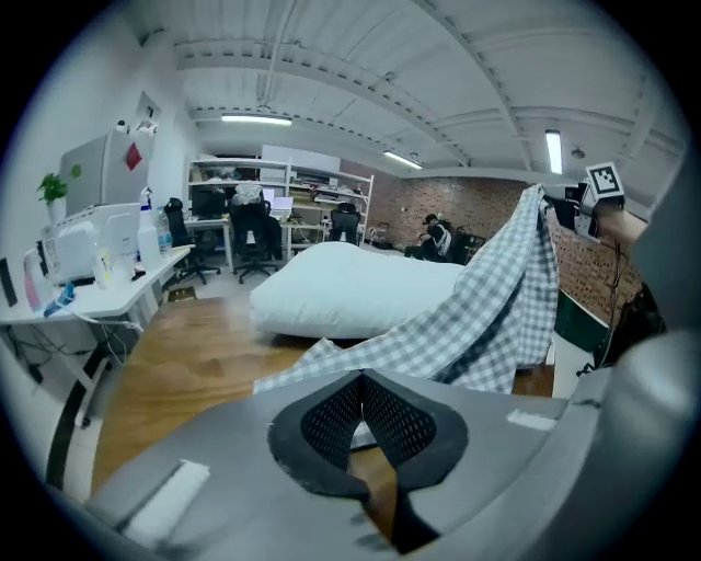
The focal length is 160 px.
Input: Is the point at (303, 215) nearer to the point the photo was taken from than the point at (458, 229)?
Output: Nope
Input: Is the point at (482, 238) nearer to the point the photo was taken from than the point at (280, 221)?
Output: Nope
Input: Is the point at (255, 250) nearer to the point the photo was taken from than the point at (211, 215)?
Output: Yep
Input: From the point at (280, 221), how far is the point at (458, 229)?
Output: 303 centimeters
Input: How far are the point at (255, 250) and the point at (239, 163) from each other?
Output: 217 centimeters
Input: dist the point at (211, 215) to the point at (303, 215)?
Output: 185 centimeters
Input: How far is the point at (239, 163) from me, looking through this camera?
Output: 234 centimeters
